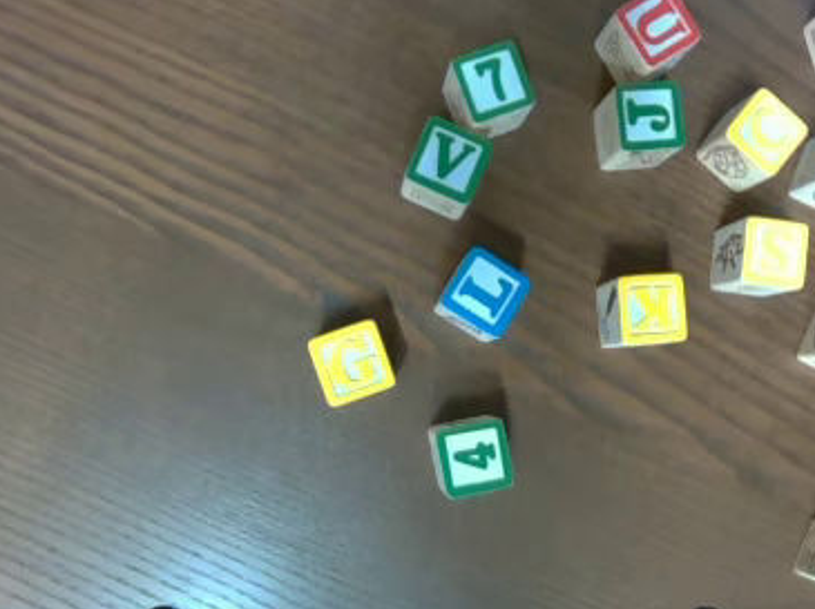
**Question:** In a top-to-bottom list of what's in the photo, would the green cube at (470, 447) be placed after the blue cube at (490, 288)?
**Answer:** yes

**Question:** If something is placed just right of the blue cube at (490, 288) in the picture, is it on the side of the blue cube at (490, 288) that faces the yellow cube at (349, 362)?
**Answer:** no

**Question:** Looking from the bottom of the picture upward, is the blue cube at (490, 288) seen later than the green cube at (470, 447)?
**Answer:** yes

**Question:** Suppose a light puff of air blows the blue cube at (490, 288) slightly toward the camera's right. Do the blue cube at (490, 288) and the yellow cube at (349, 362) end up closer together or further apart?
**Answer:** further apart

